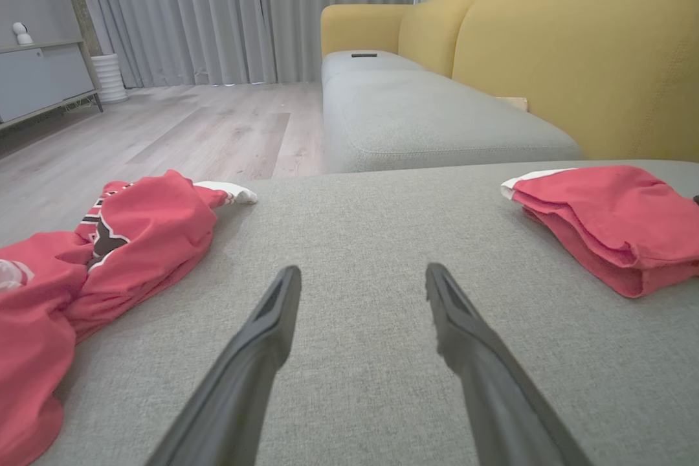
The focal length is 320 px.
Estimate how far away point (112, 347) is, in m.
0.211
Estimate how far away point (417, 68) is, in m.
1.593
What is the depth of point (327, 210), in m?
0.352
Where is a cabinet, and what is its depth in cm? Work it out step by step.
Pixel: (24, 78)
Edge pixels: (23, 50), (41, 109)
Size in the image = √((41 - 23)² + (109 - 50)²) = 62 px
Actual size ≈ 33.0 cm
Distance = focal length · actual size / size in the image = 320 · 33.0 / 62 = 170.3 cm
